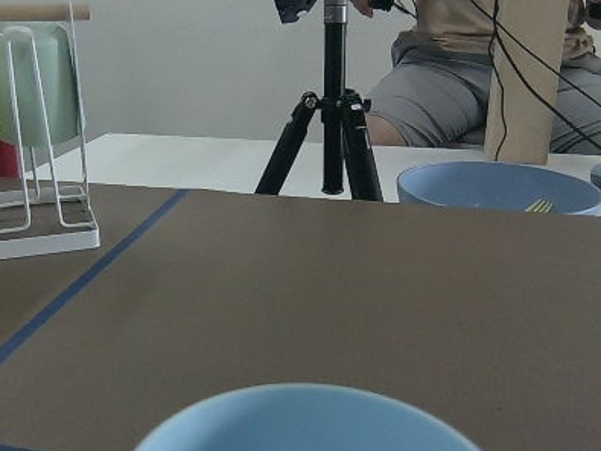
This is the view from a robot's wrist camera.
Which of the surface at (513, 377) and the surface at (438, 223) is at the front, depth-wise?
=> surface at (513, 377)
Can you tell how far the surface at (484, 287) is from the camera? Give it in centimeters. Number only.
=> 47.7
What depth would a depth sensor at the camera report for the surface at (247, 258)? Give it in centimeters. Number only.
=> 51.5
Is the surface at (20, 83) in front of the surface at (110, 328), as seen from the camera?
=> No.
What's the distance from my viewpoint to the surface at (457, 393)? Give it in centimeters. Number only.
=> 35.5
